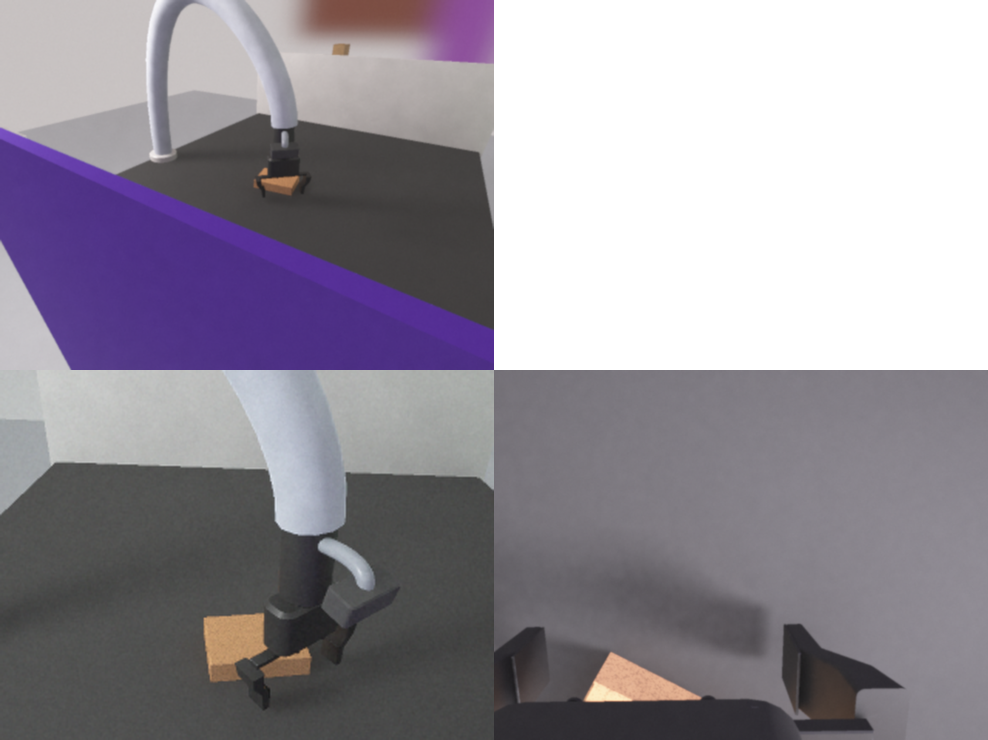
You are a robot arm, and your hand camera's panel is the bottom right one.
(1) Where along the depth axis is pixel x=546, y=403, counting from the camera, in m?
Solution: 0.143 m
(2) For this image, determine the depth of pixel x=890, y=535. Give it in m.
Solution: 0.161 m
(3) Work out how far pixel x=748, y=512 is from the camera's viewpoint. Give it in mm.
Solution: 156 mm
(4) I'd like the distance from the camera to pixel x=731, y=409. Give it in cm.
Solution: 14.7 cm
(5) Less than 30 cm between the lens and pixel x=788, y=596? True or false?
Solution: true
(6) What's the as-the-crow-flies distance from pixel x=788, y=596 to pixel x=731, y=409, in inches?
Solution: 3.1 in
